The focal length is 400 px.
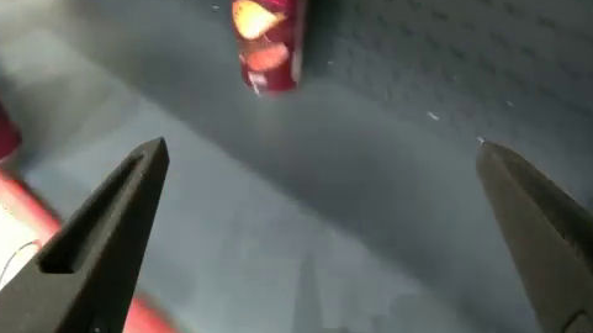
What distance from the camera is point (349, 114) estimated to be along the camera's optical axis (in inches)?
17.19

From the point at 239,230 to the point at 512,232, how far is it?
11.18 inches

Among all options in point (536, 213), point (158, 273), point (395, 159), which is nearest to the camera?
point (536, 213)

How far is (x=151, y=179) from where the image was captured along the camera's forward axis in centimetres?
10.7

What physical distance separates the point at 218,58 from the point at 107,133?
0.152m

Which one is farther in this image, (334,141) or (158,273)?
(334,141)

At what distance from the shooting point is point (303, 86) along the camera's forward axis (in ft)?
1.487

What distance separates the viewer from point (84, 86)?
0.449 metres

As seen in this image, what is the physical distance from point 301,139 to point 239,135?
0.211 feet

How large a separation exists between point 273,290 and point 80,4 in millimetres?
456

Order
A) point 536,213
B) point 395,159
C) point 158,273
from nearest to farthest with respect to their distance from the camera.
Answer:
point 536,213
point 158,273
point 395,159

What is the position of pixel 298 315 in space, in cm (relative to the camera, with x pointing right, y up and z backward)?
(0.2, -11.8, -32.0)

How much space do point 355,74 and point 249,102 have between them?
0.393 ft

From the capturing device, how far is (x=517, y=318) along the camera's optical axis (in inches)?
12.69

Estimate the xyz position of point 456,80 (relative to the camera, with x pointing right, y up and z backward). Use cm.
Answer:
(15.1, 8.1, -37.9)

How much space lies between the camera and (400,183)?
15.54 inches

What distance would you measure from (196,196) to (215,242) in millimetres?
51

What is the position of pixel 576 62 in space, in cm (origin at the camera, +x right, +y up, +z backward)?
(21.6, 8.0, -30.8)

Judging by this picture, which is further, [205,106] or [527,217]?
[205,106]

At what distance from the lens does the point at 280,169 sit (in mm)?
401

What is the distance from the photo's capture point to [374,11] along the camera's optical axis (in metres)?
0.378

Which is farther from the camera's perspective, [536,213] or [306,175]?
[306,175]

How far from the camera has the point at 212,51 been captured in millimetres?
481
